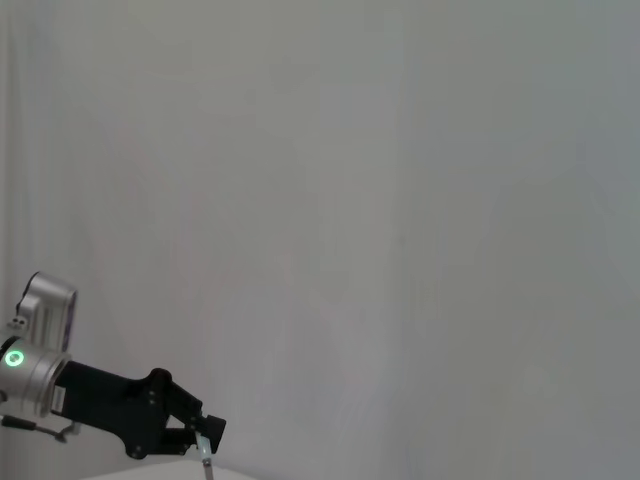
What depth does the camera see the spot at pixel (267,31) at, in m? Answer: The camera is 0.841 m from the spot at pixel (267,31).
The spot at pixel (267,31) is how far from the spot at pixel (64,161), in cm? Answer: That's roughly 64.5 cm.
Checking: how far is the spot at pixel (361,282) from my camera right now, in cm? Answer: Somewhere near 72.3 cm.
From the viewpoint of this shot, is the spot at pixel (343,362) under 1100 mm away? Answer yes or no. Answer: Yes
